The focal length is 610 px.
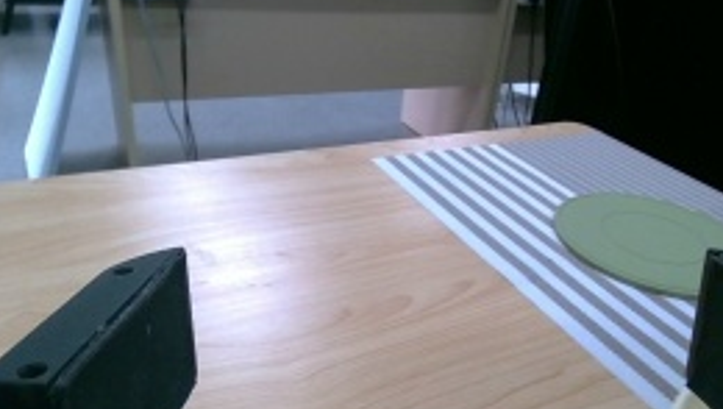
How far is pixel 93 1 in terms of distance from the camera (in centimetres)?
165.5

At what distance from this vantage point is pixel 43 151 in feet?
5.674

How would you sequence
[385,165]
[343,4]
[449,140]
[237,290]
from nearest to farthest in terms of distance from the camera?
[237,290] → [385,165] → [449,140] → [343,4]

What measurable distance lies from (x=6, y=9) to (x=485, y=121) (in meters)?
2.737

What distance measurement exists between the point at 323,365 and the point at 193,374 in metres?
0.239

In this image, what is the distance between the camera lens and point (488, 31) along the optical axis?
6.547ft

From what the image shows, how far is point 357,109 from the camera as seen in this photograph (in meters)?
2.769

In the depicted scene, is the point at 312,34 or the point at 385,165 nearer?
the point at 385,165

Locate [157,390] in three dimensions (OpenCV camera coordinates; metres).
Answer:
(-0.028, 0.026, 0.083)

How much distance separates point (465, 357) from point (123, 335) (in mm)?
289

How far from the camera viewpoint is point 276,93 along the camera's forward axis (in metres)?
1.785

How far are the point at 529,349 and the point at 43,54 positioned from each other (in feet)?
10.774

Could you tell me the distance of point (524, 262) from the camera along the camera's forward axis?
43.6 cm

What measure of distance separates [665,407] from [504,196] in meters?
0.255

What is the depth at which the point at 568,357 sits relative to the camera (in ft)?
1.134

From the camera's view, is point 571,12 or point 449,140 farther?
point 571,12

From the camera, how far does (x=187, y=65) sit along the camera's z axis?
5.360 ft

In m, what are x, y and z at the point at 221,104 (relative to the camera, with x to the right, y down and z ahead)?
(-0.609, -0.433, 2.704)

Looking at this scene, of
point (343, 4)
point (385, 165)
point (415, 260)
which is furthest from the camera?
point (343, 4)

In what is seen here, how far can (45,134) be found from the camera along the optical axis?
5.670ft

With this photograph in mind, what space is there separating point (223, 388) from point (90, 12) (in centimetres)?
166.4

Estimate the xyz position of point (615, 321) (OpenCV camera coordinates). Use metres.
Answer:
(0.165, 0.076, 0.380)

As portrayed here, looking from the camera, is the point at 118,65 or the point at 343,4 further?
the point at 343,4
